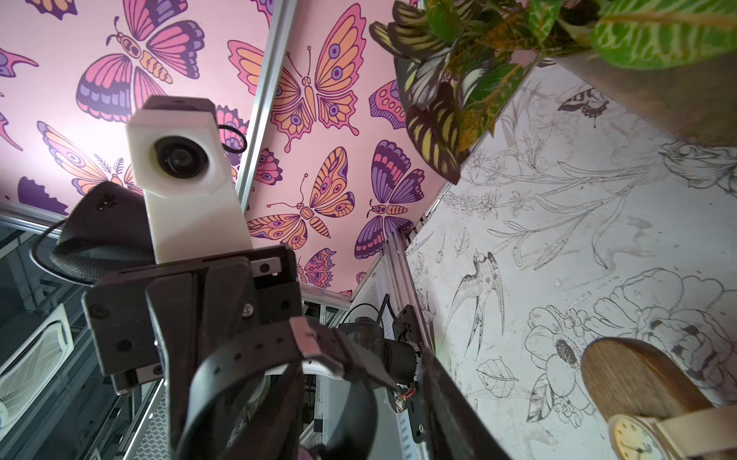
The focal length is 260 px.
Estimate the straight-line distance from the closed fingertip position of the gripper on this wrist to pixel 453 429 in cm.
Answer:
3.7

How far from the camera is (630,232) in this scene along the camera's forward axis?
0.244 meters

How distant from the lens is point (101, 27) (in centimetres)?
42.1

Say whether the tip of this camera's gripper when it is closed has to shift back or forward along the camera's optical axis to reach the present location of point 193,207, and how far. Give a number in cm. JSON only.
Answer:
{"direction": "forward", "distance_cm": 3.9}

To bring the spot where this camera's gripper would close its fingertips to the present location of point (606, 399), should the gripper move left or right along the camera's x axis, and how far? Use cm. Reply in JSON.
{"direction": "right", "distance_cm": 15.7}

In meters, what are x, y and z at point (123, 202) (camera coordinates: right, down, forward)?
(-0.167, -0.015, 0.180)

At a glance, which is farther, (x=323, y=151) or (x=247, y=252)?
(x=323, y=151)

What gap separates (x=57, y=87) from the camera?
0.464 meters

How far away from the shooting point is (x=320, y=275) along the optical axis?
77.4 centimetres

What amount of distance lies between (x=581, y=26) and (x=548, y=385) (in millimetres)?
297

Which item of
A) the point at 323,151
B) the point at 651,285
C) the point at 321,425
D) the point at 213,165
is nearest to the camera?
the point at 213,165

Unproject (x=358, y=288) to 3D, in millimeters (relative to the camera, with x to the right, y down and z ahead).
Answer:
(-12, 184, 806)

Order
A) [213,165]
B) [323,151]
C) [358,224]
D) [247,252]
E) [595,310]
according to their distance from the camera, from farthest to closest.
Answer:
[358,224], [323,151], [595,310], [247,252], [213,165]

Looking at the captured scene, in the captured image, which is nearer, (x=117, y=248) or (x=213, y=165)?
(x=213, y=165)

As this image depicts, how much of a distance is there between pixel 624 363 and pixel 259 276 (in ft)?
0.760

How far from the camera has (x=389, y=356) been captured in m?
0.426

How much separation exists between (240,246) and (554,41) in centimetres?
22.8

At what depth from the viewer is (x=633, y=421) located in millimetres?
143

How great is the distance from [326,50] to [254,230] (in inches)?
16.60

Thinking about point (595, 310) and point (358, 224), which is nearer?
point (595, 310)

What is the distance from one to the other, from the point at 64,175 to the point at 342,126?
604 millimetres

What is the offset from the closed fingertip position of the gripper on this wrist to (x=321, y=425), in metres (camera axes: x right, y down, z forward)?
(-0.119, 0.494, 0.659)

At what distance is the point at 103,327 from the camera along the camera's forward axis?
4.97 inches

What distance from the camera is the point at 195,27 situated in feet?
1.400

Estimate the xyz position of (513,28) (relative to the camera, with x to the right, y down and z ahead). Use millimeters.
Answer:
(105, -128, 180)

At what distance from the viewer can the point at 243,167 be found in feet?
1.759

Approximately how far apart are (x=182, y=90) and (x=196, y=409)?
1.867 feet
